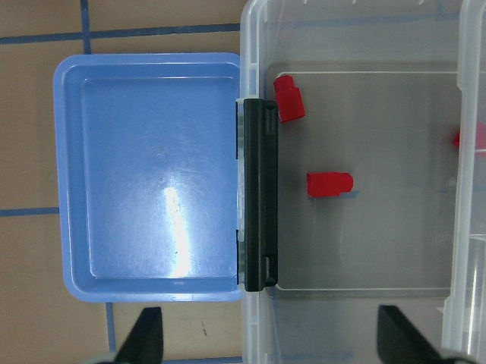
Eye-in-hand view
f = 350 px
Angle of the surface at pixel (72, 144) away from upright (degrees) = 29
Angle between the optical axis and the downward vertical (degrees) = 5
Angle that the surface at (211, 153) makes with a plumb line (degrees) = 89
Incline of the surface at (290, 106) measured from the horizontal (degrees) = 5
